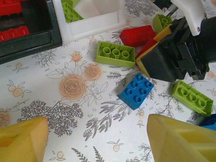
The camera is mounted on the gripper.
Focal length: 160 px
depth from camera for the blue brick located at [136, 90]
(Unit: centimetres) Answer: 23.1 cm
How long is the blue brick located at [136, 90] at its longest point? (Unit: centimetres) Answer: 5.1 cm
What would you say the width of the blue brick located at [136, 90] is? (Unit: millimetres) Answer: 32 mm
